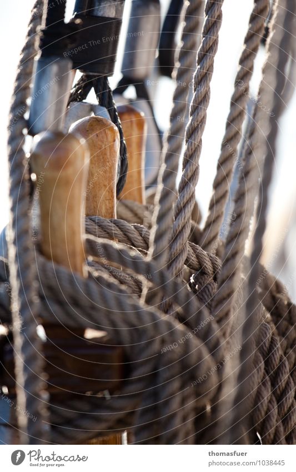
depth of the wooden belaying pin at (61,195) (cm)	75.7
the spot at pixel (105,63) depth estimate (cm)	111.2
estimated depth of the spot at pixel (67,75) (cm)	107.1
